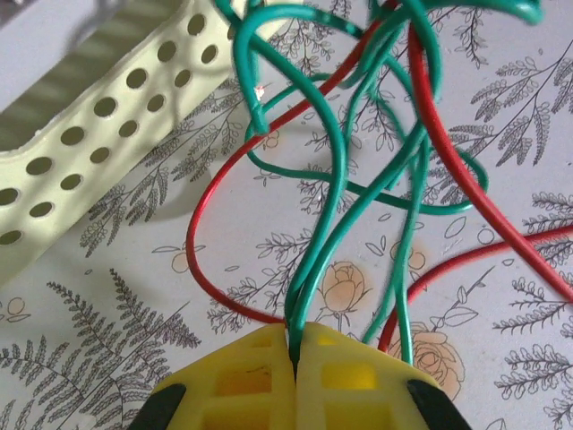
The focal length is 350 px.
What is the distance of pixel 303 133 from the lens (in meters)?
0.152

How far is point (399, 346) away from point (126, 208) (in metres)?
0.124

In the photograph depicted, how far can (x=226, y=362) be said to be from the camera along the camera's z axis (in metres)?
0.072

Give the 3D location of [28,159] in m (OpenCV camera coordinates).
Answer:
(-0.084, -0.018, 0.111)

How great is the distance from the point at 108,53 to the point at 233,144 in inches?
3.30

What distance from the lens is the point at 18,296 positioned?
14.6cm

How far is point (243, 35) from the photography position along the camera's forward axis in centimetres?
7.5

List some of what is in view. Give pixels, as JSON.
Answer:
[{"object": "red cable", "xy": [192, 236]}, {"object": "green cable", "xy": [335, 161]}]

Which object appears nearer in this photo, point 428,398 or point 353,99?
point 428,398

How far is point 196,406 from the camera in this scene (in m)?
0.058

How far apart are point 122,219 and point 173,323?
5.1cm

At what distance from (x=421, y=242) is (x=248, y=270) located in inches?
2.67

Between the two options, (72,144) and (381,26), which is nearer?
(381,26)

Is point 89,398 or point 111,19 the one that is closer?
point 89,398

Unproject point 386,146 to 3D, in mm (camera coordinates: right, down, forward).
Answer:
(40, -29, 146)

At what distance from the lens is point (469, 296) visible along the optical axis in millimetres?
126

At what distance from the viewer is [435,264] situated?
0.428ft

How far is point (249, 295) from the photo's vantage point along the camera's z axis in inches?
5.33
